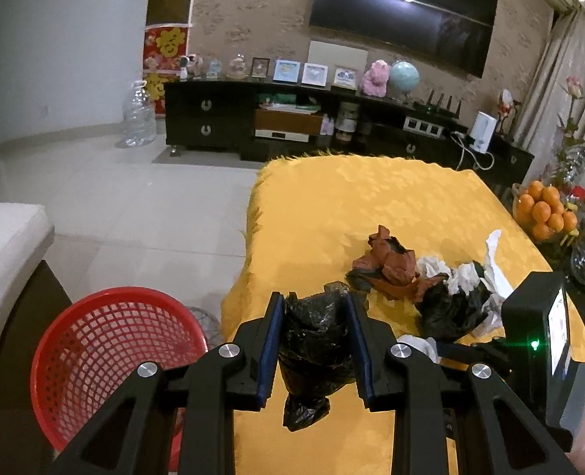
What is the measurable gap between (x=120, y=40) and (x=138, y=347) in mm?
2087

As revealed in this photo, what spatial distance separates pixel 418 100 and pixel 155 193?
1.608 metres

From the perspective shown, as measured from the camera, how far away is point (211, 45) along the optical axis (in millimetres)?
1364

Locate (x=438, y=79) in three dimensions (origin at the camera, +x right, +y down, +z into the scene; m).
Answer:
(0.999, -1.108, 1.452)

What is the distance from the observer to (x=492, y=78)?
136.7cm

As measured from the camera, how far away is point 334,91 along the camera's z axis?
1199 mm

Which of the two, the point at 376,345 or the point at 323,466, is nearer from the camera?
the point at 376,345

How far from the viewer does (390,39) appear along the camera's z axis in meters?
1.232

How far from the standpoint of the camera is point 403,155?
4.380 feet

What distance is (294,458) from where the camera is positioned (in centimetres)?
16.1

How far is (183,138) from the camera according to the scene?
1332 millimetres

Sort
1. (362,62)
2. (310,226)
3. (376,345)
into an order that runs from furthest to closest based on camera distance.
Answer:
1. (362,62)
2. (310,226)
3. (376,345)

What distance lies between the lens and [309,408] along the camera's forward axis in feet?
0.352

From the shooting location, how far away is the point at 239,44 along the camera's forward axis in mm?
1374

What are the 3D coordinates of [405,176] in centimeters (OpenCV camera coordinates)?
(26.6, -14.4, 58.9)

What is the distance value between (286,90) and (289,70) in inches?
4.80

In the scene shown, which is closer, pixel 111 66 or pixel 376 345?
pixel 376 345

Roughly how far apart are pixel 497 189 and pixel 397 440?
78.34 inches

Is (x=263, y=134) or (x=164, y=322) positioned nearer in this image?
(x=164, y=322)

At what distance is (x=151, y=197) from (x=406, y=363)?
1.238m

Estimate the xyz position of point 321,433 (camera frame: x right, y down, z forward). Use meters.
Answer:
(0.021, 0.162, 0.181)

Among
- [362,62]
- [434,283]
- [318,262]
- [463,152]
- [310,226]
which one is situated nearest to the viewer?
[434,283]

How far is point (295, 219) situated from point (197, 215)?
733 millimetres
